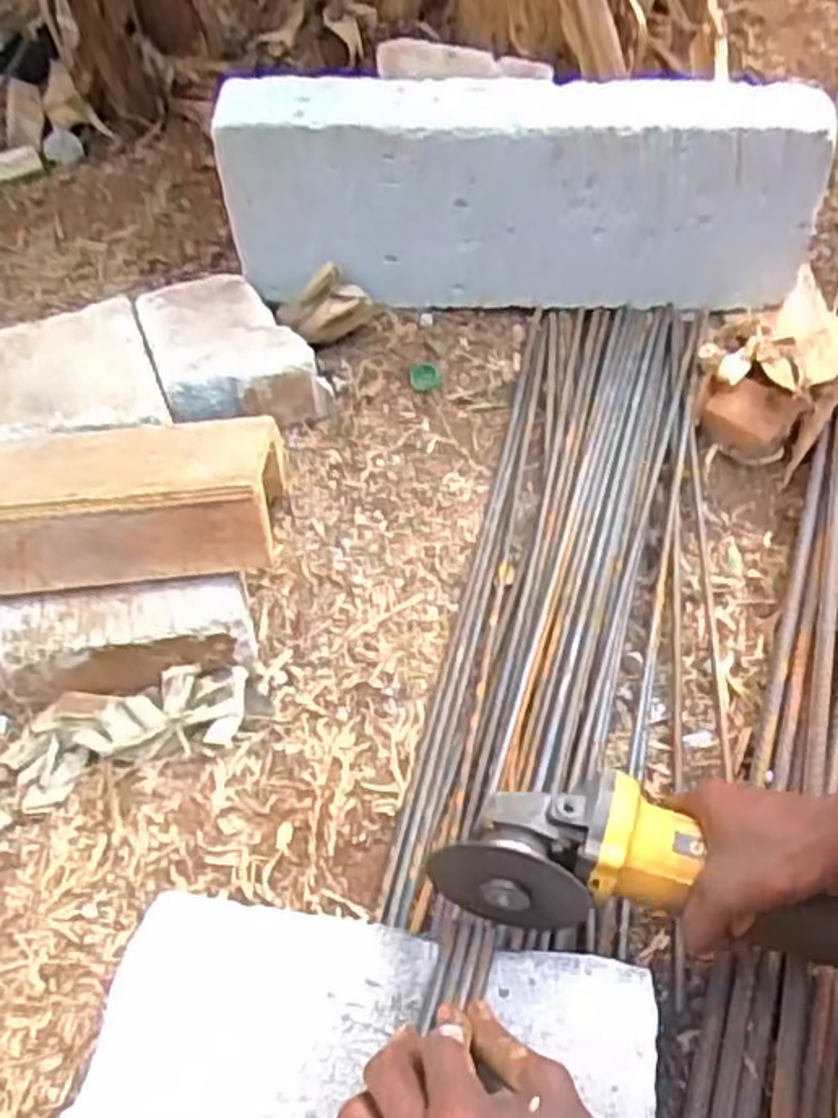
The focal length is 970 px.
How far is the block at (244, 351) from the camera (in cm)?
101.9
